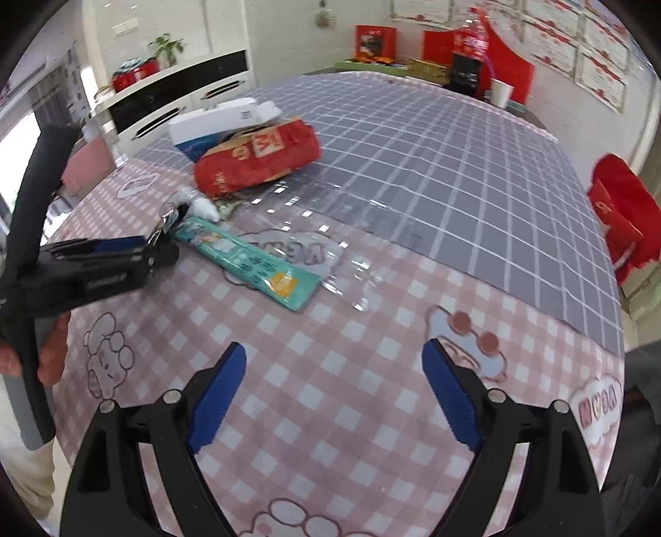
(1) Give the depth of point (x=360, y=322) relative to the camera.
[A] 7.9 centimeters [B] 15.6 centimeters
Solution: [B] 15.6 centimeters
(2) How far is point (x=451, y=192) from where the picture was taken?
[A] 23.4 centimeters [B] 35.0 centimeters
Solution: [A] 23.4 centimeters
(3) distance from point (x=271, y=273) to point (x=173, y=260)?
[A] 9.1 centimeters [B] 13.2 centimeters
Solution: [A] 9.1 centimeters
